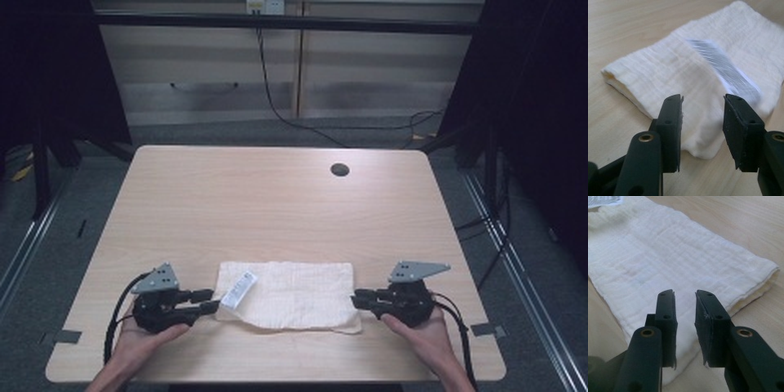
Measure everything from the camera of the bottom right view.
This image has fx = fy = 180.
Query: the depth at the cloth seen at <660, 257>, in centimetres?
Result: ~19.6 cm
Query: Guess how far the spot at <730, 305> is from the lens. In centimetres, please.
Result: ~14.2 cm
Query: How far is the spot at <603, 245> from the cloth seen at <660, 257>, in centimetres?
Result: ~8.8 cm
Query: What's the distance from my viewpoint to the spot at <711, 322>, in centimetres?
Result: ~7.4 cm
